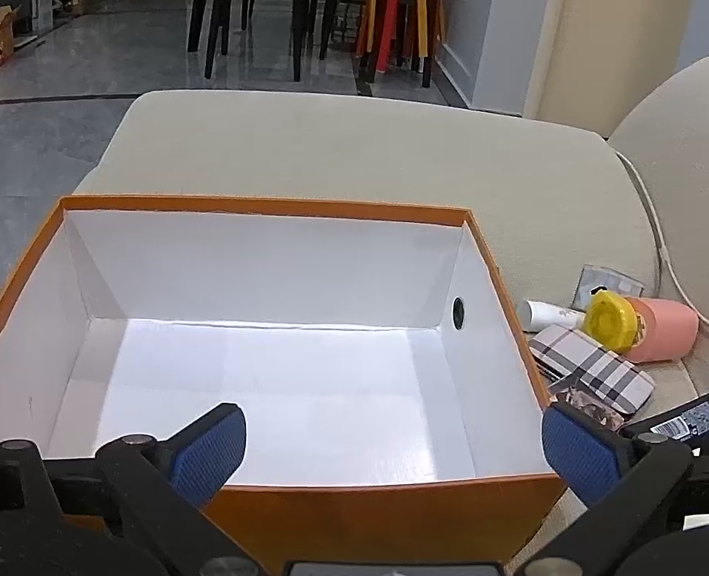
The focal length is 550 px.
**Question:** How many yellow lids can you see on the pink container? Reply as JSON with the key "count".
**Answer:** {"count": 1}

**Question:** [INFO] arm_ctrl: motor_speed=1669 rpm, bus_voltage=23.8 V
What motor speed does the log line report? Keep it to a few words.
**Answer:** 1669 rpm

**Question:** Quick one: depth of point (670, 133)? (Unit: cm) Round it.
**Answer:** 52 cm, roughly.

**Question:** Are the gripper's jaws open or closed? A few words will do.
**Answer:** Wide open

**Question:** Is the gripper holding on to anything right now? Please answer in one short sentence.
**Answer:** No, there is nothing held between its fingers.

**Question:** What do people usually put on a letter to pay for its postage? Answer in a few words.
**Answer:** A postage stamp

